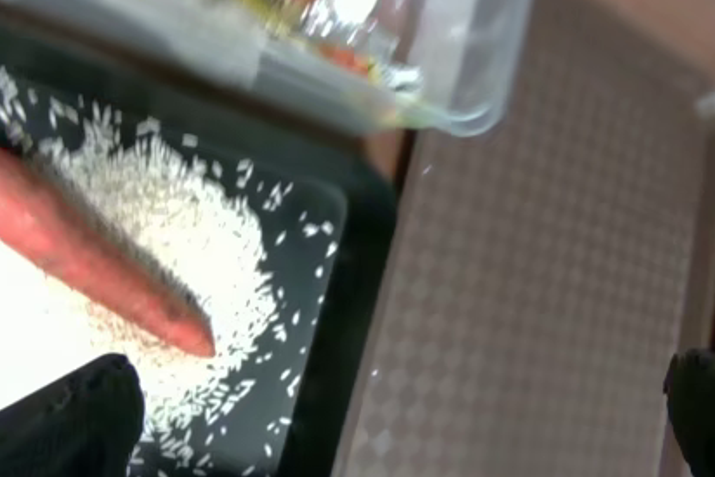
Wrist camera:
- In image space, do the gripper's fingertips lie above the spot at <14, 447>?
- Yes
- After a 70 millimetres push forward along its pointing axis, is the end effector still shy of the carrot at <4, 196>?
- Yes
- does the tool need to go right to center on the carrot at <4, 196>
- No
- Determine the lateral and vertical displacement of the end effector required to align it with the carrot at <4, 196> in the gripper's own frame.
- Left 149 millimetres / down 25 millimetres
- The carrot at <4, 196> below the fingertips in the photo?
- No
